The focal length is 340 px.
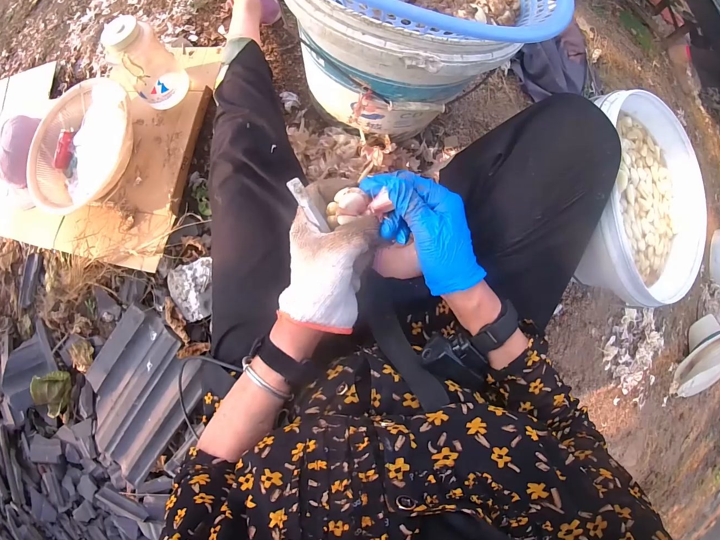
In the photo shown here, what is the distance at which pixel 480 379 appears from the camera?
1.042 ft

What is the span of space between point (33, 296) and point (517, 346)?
959mm

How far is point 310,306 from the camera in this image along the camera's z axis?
294mm

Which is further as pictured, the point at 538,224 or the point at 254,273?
the point at 254,273

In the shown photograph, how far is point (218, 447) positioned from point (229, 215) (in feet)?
0.959

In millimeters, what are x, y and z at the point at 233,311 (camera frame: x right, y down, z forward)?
(-162, 54, 411)

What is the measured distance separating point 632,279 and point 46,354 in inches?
42.97

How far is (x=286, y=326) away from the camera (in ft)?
1.020

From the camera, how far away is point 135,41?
34.4cm

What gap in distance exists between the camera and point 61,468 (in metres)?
0.419

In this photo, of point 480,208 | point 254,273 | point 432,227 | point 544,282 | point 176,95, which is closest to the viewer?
point 432,227

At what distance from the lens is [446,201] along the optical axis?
0.288 meters

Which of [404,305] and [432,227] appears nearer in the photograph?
[432,227]

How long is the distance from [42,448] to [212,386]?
1.921ft

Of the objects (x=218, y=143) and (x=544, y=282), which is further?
(x=218, y=143)

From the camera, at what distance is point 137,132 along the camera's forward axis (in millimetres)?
559

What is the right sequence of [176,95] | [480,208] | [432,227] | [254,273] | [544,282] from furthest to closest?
[176,95] → [254,273] → [480,208] → [544,282] → [432,227]

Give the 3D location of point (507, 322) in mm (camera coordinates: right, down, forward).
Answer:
(140, 49, 294)

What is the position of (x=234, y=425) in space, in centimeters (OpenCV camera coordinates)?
(-12.2, 15.6, 29.2)

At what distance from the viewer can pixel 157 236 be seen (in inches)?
21.05

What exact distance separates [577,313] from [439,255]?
67.7 cm

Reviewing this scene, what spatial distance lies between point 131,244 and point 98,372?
27.2cm

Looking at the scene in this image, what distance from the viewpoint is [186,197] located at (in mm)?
584
